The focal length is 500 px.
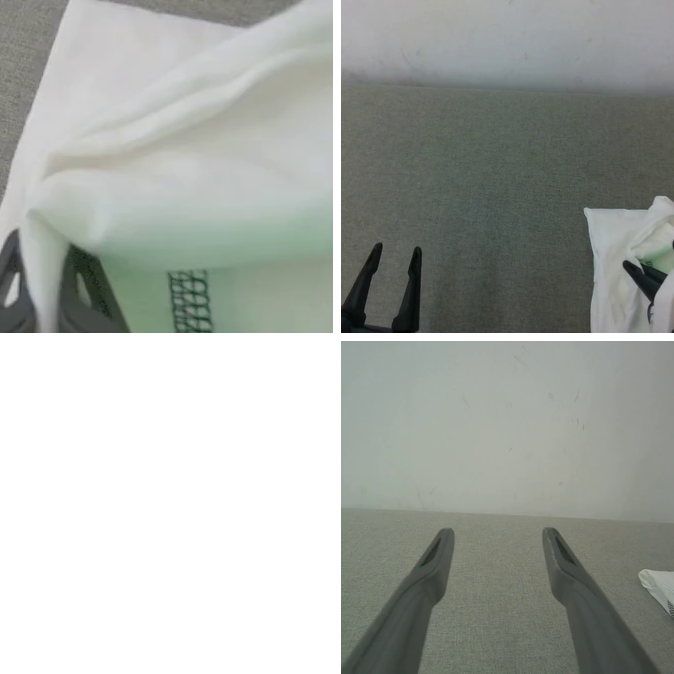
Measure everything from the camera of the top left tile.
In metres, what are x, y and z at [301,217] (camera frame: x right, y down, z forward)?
(0.033, 0.013, 0.137)

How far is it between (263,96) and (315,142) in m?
0.018

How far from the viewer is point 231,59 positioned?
13.0 cm

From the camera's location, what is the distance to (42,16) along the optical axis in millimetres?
204

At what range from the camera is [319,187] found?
0.138 meters

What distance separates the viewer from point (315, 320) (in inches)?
6.12

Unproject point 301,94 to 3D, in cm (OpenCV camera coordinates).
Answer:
(3.3, -1.8, 13.9)

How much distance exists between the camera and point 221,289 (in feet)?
0.477

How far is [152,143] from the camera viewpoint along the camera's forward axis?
0.120 metres

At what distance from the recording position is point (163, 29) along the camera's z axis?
186 mm

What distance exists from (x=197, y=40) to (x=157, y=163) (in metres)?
0.077

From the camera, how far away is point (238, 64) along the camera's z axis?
0.130 metres

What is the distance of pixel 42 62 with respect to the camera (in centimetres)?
19.6

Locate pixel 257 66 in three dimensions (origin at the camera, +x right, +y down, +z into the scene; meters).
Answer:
(0.021, -0.025, 0.132)
